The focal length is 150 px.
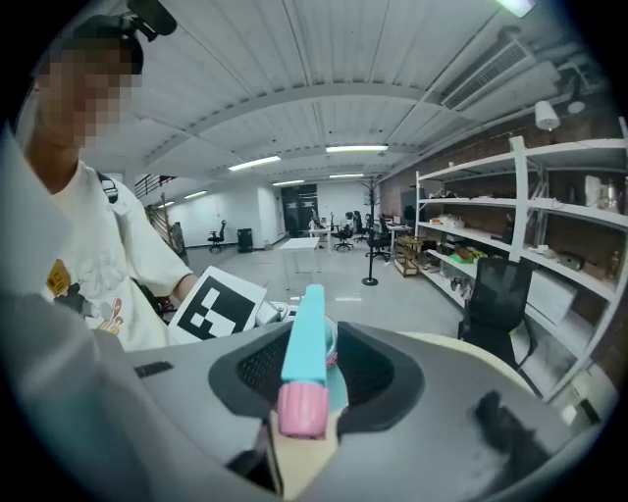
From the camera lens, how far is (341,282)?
2.764 m

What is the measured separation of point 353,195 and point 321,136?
2802 mm

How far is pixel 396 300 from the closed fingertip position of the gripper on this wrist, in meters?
2.390

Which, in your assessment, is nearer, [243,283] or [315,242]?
[243,283]

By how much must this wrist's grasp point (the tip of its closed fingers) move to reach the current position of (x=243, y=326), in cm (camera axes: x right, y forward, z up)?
(-6.1, 1.3, -1.6)

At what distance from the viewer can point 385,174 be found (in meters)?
4.937

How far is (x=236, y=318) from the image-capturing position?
119mm

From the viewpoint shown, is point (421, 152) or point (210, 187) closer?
point (421, 152)

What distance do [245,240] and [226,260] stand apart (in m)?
1.090

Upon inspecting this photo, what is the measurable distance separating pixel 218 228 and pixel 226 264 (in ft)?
5.918

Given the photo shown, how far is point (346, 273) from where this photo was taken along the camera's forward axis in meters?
3.173

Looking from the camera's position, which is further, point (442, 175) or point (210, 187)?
point (210, 187)

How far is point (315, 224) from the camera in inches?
176.83

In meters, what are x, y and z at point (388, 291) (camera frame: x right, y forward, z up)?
(1.182, 2.303, -0.673)

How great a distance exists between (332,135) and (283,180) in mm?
2922

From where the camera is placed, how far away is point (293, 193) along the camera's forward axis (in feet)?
17.670

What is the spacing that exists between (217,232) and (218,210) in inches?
34.49

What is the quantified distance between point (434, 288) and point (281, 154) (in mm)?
4511

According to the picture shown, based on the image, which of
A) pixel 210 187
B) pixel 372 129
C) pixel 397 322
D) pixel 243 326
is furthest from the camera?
pixel 210 187

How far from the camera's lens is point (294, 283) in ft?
9.233

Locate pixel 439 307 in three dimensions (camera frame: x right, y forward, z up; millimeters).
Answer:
(1736, 1692, -798)

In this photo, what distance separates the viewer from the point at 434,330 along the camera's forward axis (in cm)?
134.8

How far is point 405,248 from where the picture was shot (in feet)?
9.657

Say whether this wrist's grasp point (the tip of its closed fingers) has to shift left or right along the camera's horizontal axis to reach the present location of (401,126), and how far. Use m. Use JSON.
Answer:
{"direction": "right", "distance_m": 1.636}

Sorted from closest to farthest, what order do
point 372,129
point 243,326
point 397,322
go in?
point 243,326 → point 397,322 → point 372,129

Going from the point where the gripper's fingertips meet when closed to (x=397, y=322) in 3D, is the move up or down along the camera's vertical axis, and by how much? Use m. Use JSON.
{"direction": "down", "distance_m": 0.828}

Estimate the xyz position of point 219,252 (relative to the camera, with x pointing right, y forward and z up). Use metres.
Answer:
(-3.683, 4.970, -0.032)
